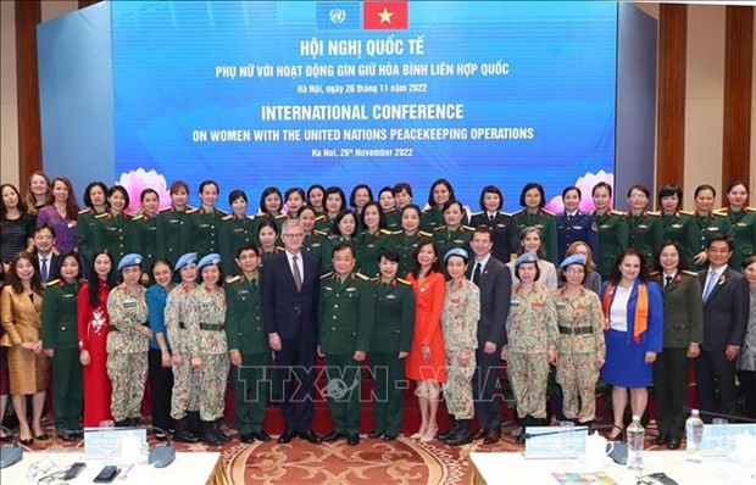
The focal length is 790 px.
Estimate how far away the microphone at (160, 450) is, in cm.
313.5
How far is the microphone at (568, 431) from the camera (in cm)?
323.2
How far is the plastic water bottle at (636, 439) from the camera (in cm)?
314.8
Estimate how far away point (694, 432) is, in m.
3.215
